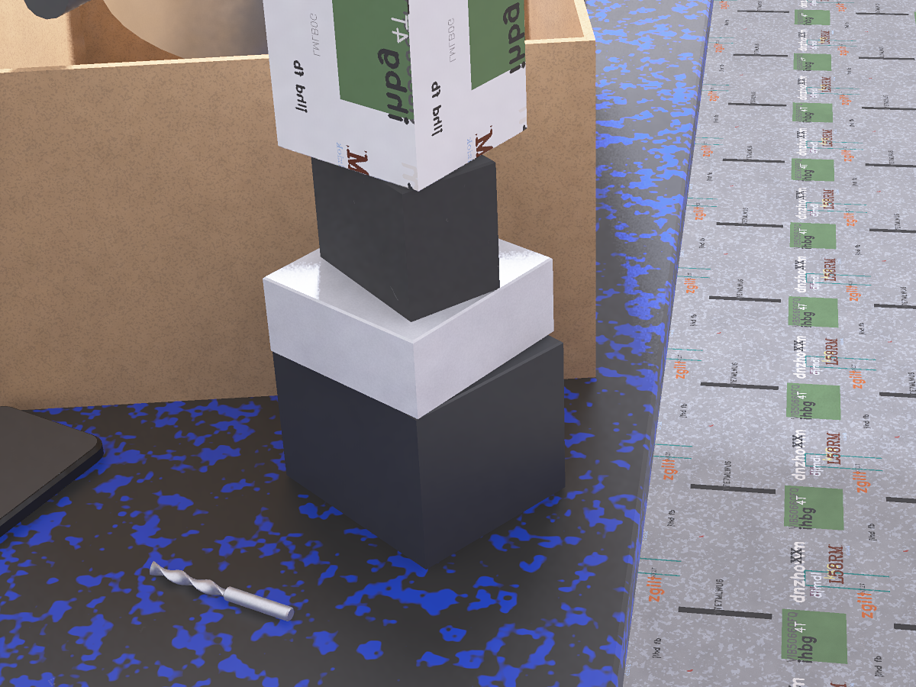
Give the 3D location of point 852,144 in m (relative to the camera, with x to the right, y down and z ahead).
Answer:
(0.674, -0.340, 2.962)

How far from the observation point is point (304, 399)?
0.73 meters

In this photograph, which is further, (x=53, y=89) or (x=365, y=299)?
(x=53, y=89)

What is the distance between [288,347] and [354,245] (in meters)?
0.06

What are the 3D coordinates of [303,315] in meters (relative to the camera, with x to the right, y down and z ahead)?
(-0.061, -0.011, 0.687)

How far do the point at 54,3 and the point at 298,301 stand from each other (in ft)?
0.58

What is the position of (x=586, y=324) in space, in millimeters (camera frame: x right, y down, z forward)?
(60, -9, 810)

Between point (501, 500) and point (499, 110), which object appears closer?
point (499, 110)

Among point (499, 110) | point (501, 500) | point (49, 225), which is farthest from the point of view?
point (49, 225)

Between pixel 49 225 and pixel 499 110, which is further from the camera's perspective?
pixel 49 225

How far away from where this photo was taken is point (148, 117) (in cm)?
74.7

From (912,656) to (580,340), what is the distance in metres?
1.18

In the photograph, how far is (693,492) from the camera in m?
2.13

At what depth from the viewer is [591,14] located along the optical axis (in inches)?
48.69

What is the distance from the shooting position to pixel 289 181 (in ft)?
2.51

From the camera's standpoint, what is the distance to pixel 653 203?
97.9 centimetres

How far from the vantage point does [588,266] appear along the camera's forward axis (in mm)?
794

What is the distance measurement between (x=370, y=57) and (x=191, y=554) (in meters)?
0.23

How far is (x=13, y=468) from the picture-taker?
766mm

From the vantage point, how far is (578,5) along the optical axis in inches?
30.47

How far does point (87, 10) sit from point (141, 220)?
1.336 feet

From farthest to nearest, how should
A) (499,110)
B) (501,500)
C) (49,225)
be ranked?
(49,225)
(501,500)
(499,110)

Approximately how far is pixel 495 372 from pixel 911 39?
2865 millimetres
